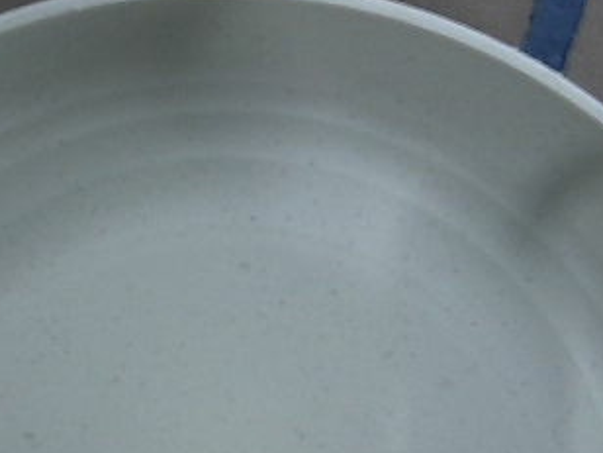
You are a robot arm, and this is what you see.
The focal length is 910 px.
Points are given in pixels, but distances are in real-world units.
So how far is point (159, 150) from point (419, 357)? ~6.4 cm
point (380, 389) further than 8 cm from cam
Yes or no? Yes.
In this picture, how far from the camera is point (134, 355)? The depth is 17.5 cm.
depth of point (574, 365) Its depth is about 17.9 cm.
